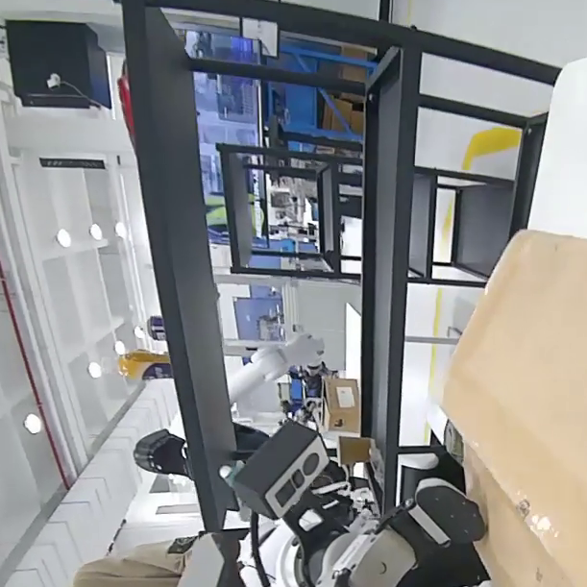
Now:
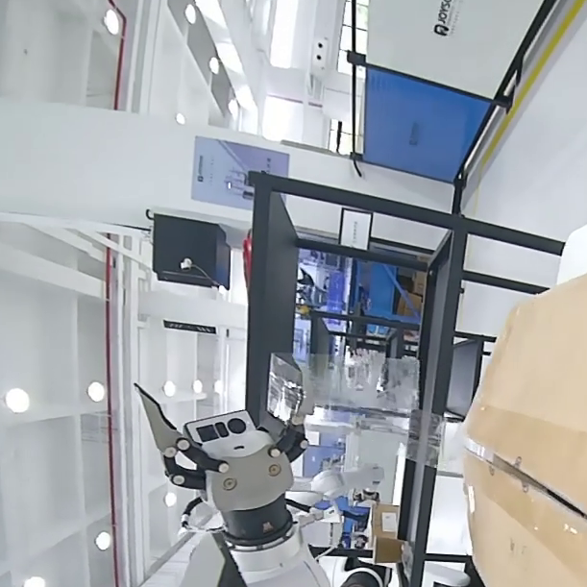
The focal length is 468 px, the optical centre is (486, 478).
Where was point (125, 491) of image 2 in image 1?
[42, 365]
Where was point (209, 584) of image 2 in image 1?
on the gripper
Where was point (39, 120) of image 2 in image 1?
out of view
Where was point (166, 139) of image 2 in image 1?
out of view
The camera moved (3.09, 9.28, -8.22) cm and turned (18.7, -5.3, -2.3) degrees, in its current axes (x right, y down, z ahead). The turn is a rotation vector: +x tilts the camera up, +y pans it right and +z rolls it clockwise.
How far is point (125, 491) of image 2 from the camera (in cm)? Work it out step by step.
Match in image 1: (42, 365)
Lens distortion: too large to triangulate
Estimated depth: about 482.3 cm
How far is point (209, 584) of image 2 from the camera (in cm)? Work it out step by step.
Match in image 1: it moves with the camera, so can't triangulate
Estimated depth: about 9.4 cm
